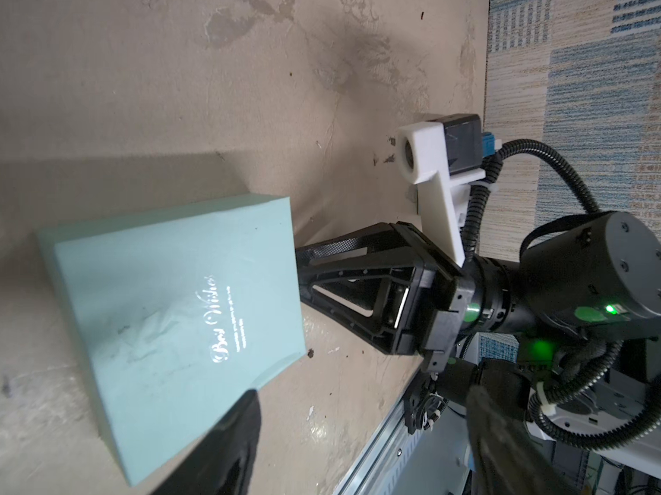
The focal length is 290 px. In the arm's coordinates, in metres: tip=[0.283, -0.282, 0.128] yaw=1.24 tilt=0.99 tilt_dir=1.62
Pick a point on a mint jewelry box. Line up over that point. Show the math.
Mint jewelry box: at (176, 297)
Where the gripper would land: (245, 338)
Error right in the picture ≈ -0.026 m
Error up in the picture ≈ 0.026 m
Picture right, in the arm's axes = (cos(yaw), sin(yaw)) = (cos(1.24), sin(1.24)) = (0.325, 0.946)
Picture up, in the arm's axes = (-sin(yaw), cos(yaw)) = (-0.946, 0.325)
Move = error right × picture right + error up × picture up = -0.026 × (0.325, 0.946) + 0.026 × (-0.946, 0.325) = (-0.033, -0.016) m
New position = tip + move = (0.283, -0.282) + (-0.033, -0.016) = (0.250, -0.298) m
Length of the move = √((-0.033)² + (-0.016)²) = 0.037 m
Already lined up (within 0.02 m)? 0.037 ≥ 0.02, so no
